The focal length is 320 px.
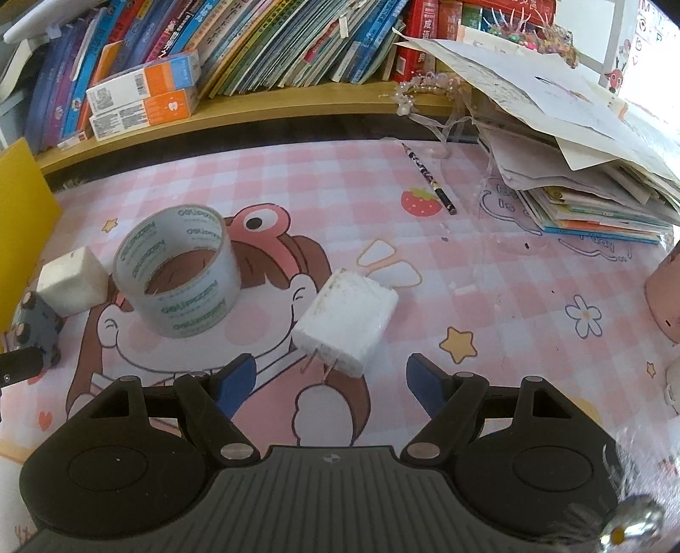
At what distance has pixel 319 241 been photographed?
0.240 meters

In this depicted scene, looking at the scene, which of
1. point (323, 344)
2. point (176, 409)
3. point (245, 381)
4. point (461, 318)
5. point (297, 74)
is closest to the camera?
point (176, 409)

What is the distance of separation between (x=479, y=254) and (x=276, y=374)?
0.177 meters

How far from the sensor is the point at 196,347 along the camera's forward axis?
7.28 inches

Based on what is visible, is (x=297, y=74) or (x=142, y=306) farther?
(x=297, y=74)

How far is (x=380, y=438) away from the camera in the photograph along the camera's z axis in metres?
0.153

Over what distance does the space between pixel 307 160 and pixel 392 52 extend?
21.7 centimetres

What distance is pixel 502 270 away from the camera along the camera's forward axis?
222mm

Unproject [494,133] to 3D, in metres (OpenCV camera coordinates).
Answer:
(0.153, -0.139, 0.242)

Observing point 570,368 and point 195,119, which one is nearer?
point 570,368

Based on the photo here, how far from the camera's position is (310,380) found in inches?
6.85

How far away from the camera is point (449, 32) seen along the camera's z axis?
309 mm

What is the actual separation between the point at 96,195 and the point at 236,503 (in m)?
0.394

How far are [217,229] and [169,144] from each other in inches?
10.41

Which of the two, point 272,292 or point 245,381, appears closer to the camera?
point 245,381

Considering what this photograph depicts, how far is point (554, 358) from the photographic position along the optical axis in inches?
6.90

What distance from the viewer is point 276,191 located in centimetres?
27.9

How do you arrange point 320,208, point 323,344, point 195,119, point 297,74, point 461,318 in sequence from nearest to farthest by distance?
point 323,344
point 461,318
point 320,208
point 195,119
point 297,74

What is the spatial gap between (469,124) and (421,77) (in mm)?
90

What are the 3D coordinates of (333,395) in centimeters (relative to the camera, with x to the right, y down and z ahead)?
(0.2, 6.2, 16.8)

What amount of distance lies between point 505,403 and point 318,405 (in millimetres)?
111

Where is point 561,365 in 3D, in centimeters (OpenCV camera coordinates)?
(16.1, 5.7, 17.2)

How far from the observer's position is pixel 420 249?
0.234 m
